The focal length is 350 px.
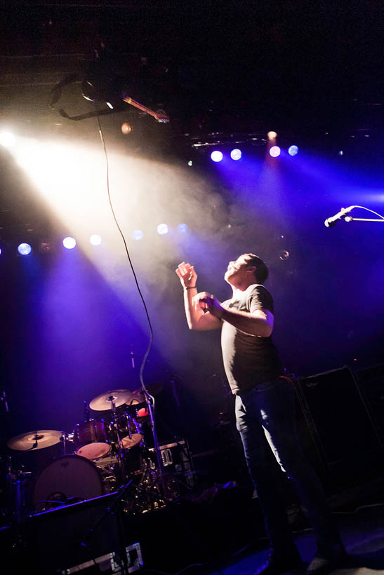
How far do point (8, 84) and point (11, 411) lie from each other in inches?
221

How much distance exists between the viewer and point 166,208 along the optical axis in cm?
616

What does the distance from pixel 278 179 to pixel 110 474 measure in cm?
579

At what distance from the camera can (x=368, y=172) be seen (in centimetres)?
662

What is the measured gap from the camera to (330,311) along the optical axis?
7.88m

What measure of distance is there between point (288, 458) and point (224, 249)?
5.36 meters

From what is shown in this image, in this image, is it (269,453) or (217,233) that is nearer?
(269,453)

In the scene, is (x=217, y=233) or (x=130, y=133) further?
(x=217, y=233)

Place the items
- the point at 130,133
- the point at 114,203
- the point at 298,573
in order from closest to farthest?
the point at 298,573 < the point at 130,133 < the point at 114,203

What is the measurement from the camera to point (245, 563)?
275 centimetres

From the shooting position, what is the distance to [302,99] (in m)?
4.98

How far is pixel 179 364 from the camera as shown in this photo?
7.69m

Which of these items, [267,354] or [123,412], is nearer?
[267,354]

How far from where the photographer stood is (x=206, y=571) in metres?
2.83

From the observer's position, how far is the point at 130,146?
4902 mm

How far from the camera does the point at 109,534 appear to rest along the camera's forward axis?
2.55 metres

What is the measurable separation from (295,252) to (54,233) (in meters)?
4.87

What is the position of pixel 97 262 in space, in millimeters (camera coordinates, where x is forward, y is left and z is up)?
(6676, 1818, 478)

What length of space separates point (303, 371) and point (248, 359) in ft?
18.2

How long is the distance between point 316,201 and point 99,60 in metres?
4.87

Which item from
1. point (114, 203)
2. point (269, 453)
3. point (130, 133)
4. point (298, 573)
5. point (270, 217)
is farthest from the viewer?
point (270, 217)

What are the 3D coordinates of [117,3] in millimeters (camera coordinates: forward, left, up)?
(3203, 685, 2619)

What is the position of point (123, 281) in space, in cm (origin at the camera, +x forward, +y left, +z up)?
(722, 143, 12)
